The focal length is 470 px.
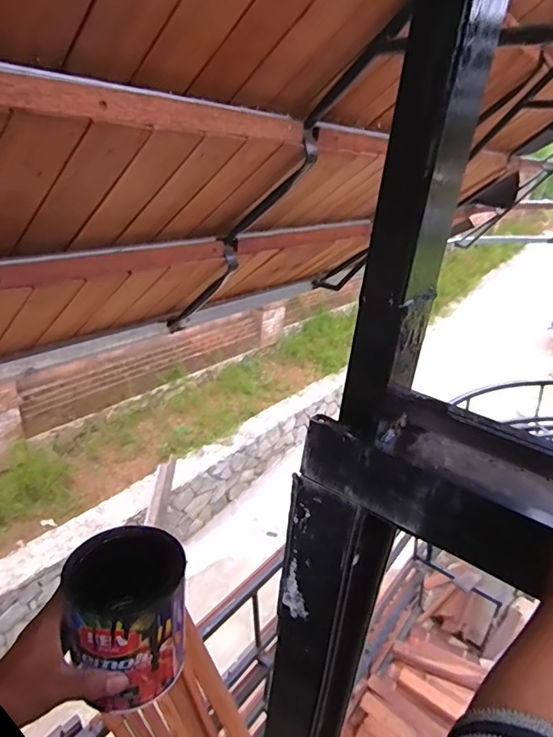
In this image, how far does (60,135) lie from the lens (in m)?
0.471

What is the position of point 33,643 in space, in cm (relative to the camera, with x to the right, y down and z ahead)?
(-21.6, 24.5, 41.9)

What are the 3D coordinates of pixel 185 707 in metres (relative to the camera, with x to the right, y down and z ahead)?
(-0.249, 0.931, 1.291)

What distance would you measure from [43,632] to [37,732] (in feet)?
3.122

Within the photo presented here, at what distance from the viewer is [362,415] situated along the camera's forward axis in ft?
0.999

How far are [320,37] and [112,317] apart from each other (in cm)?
59.7

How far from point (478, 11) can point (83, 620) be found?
1.619 feet

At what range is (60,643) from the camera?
0.420m

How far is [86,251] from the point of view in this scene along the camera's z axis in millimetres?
711

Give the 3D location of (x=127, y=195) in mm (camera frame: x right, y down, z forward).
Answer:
(-203, -236, 641)

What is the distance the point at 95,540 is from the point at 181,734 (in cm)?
124.4

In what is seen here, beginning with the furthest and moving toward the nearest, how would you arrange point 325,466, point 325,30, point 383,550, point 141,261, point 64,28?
point 141,261 → point 325,30 → point 64,28 → point 383,550 → point 325,466

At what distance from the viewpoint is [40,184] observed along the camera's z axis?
528 mm

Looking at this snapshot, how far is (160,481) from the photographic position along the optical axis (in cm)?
144.5

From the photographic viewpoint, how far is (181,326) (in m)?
1.119

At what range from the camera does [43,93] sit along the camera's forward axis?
16.93 inches

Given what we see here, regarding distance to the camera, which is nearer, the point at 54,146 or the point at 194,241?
the point at 54,146

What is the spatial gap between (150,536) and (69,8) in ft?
1.610

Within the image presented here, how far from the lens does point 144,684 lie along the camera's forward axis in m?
0.429

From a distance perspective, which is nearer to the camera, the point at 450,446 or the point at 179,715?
the point at 450,446

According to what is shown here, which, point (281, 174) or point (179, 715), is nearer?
point (281, 174)

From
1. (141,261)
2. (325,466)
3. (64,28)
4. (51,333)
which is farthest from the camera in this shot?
(51,333)

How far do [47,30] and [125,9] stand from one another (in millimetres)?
74
